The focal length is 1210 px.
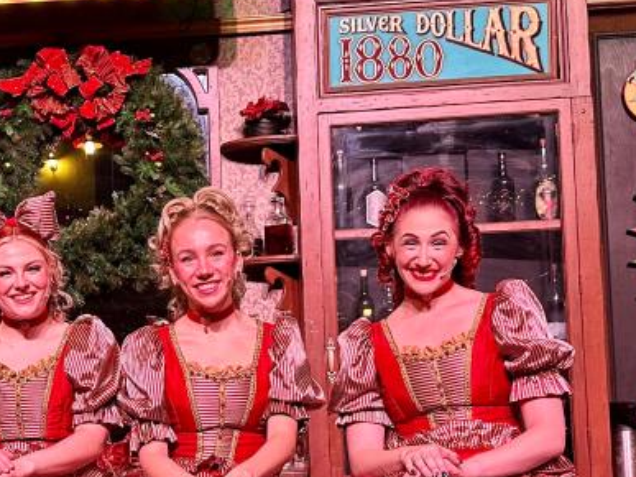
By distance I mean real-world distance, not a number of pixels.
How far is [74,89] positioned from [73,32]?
0.27m

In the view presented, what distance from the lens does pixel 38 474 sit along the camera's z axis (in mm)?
2509

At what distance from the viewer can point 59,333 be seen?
9.09ft

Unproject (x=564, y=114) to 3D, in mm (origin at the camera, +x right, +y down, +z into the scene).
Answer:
(815, -409, 4253)

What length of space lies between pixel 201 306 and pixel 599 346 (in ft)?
6.06

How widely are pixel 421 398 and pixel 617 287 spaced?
2295mm

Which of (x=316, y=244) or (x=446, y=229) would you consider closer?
(x=446, y=229)

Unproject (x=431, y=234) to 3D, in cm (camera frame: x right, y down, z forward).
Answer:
(24, -1, 270)

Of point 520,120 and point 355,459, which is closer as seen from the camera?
point 355,459

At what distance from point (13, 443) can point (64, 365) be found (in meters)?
0.21

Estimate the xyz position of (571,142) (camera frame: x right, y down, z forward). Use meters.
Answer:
(0.84, -0.32, 4.24)

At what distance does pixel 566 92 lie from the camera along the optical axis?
4251mm

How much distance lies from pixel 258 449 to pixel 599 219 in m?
2.10

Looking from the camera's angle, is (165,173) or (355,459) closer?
(355,459)

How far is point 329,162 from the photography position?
13.9ft

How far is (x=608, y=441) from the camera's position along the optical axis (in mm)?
4136

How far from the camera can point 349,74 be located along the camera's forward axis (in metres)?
4.26

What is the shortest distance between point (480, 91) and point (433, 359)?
1815mm

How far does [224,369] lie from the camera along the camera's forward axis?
269 centimetres

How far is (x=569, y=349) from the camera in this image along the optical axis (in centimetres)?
258

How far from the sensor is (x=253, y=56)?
15.8ft
